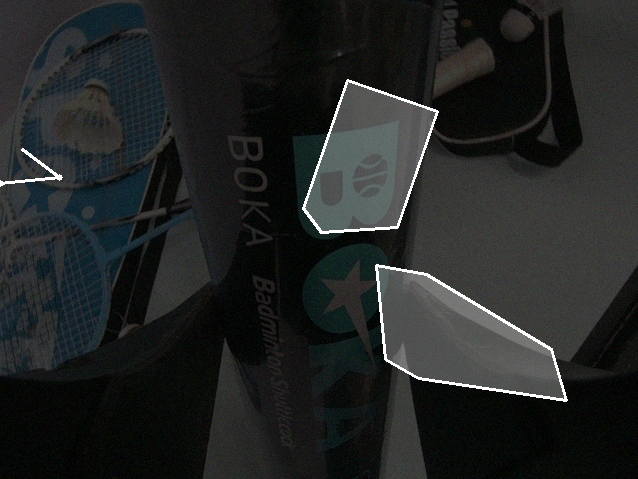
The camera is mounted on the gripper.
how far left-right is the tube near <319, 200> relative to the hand Roughly 0.1 cm right for the tube near <319, 200>.
